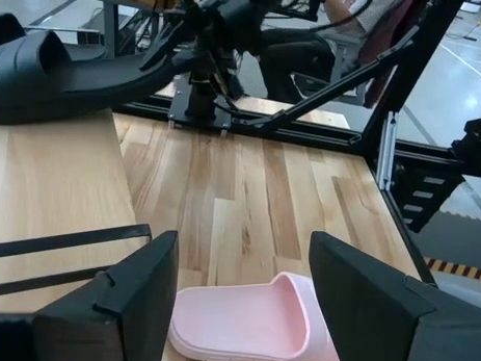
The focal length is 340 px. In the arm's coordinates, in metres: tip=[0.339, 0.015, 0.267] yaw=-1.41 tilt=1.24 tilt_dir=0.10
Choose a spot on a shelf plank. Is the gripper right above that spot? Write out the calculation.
Shelf plank: pixel (22, 156)
Going straight down, the gripper lands: below the image
Offset right in the image ≈ -0.185 m
Offset up in the image ≈ 0.198 m
Image right, in the arm's axes = (cos(yaw), sin(yaw)) = (cos(-1.41), sin(-1.41)) = (0.160, -0.987)
Image up, in the arm's axes = (-sin(yaw), cos(yaw)) = (0.987, 0.160)
Move = offset right * image right + offset up * image up = -0.185 * (0.160, -0.987) + 0.198 * (0.987, 0.160) = (0.166, 0.214) m
Goal = tip + move = (0.339, 0.015) + (0.166, 0.214) = (0.505, 0.229) m
Length of the move = sqrt(0.166^2 + 0.214^2) = 0.271 m
Lined up (within 0.02 m)? 0.271 >= 0.02, so no
